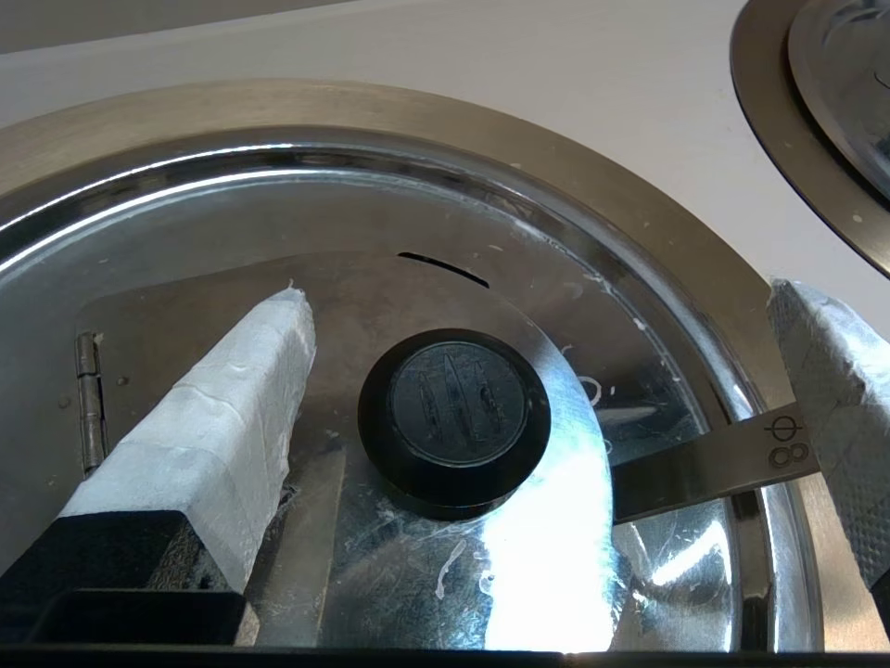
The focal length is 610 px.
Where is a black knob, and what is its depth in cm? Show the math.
Pixel: (456, 415)
Edge pixels: (408, 338), (502, 503)
Span in the image = sqrt((502 - 408)**2 + (503 - 338)**2) = 190 px
Real span ~ 4.4 cm
Distance = focal length * real span / span in the image = 610 * 4.4 / 190 = 14.1 cm
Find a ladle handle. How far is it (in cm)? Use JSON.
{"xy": [713, 463], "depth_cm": 14.0}
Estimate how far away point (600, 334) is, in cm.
18.4
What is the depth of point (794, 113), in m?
0.268
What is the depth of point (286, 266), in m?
0.183
